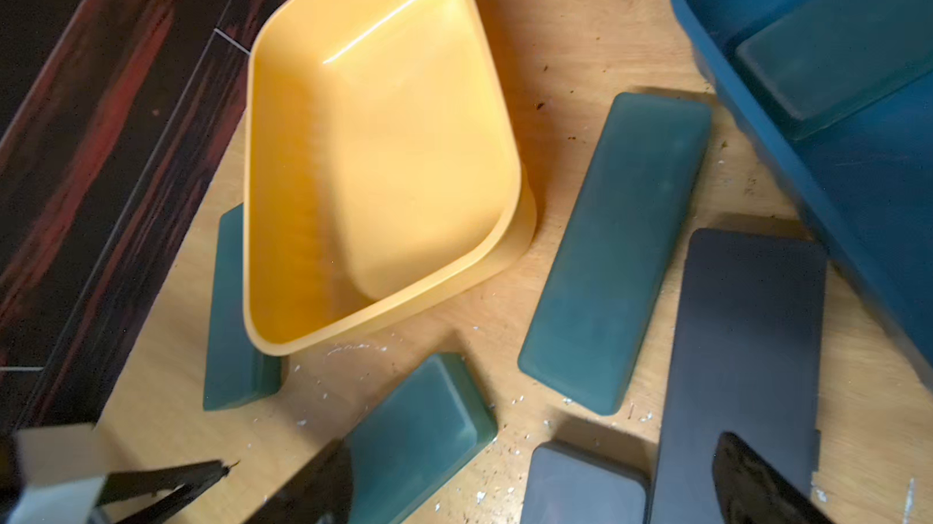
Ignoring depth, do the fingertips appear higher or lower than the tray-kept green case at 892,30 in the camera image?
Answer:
lower
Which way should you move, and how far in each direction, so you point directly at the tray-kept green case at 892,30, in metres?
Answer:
0.196 m right, then 0.087 m up
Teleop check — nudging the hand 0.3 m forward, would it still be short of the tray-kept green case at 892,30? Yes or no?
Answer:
no
